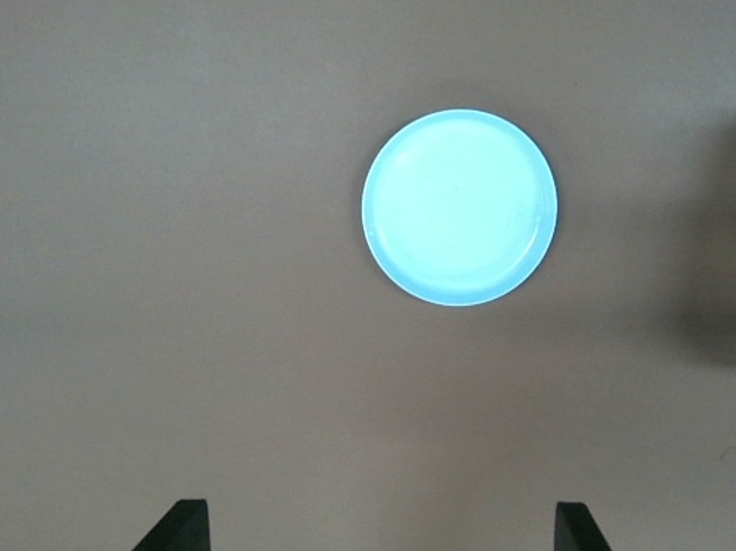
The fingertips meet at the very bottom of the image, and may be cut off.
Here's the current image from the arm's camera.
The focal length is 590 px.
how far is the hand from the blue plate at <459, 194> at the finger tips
About 441 mm straight-line.
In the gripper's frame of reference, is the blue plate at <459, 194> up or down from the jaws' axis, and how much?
The gripper should go 141 mm up.
